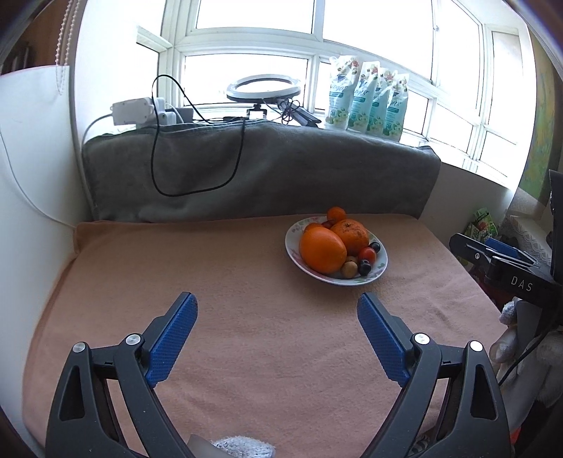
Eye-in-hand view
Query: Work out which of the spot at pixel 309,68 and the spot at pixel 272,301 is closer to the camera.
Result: the spot at pixel 272,301
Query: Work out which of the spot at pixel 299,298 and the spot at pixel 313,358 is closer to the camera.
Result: the spot at pixel 313,358
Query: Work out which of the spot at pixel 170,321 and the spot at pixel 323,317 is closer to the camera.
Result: the spot at pixel 170,321
